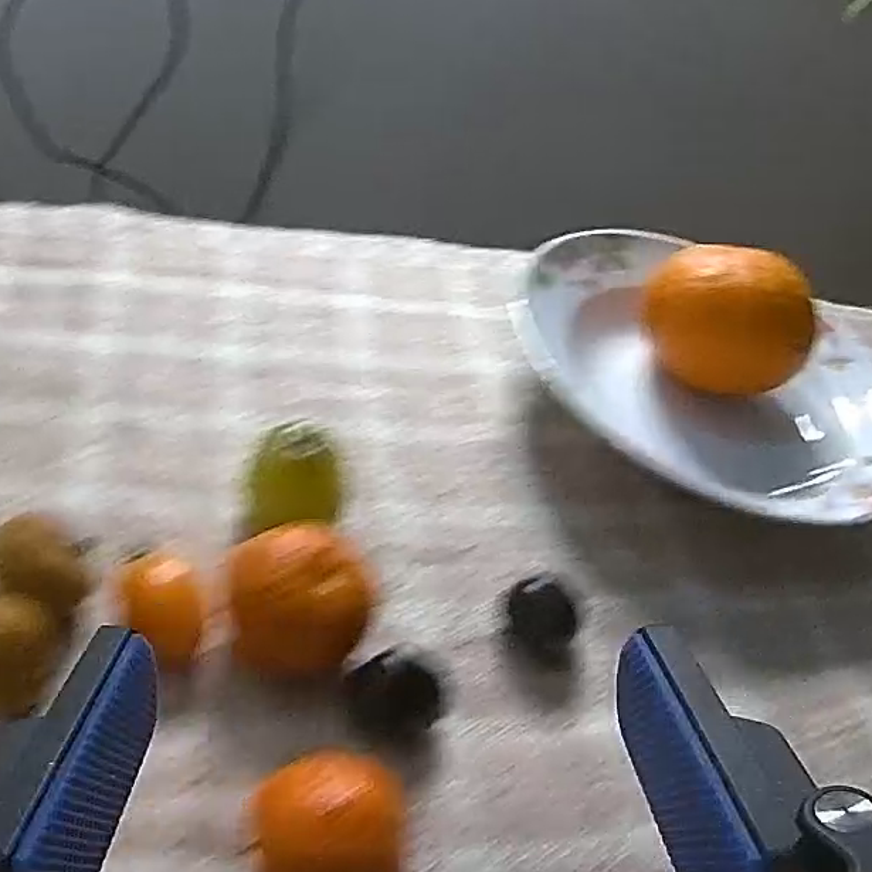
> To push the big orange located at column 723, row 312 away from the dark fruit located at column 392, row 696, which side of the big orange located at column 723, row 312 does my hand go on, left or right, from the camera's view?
left
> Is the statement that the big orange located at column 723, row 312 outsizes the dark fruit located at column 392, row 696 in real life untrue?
no
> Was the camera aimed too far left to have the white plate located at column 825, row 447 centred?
yes
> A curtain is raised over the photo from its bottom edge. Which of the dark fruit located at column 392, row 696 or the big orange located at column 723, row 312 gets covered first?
the dark fruit
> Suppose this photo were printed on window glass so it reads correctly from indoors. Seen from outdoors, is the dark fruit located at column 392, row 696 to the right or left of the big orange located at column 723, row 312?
right
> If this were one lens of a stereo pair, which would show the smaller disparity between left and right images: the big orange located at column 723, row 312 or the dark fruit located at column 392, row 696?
the big orange
